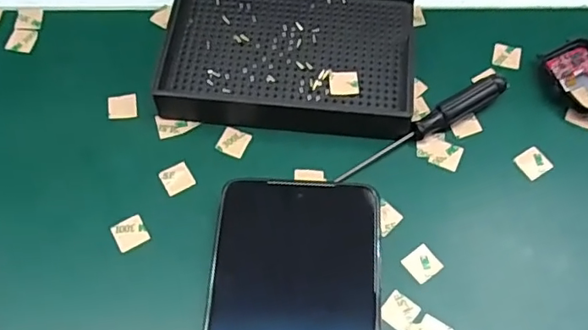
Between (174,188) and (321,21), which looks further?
(321,21)

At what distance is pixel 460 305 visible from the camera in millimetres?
261

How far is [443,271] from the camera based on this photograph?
27.0 centimetres

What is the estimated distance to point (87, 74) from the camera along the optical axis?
329 mm

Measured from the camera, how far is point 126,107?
31.7 cm

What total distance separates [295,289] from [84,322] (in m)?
0.10

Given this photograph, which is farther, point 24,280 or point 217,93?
point 217,93

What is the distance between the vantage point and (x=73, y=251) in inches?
11.01

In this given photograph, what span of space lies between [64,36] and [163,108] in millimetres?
86

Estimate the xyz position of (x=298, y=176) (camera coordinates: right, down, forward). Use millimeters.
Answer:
(2, 6, 294)

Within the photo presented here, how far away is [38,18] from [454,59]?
0.828ft

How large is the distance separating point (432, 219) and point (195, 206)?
4.77 inches

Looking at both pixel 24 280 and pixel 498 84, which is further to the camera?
pixel 498 84

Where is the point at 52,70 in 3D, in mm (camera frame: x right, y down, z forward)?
(-140, -54, 330)

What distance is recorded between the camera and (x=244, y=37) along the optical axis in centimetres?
32.0

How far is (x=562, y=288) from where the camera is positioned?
0.876 ft

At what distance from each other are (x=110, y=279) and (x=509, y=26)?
0.27 metres

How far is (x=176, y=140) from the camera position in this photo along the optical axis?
1.007 feet

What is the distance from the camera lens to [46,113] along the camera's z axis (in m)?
0.32

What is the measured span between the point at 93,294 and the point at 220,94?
0.12 meters

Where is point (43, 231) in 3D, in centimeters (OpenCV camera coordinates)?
(-12.7, 3.4, 28.6)
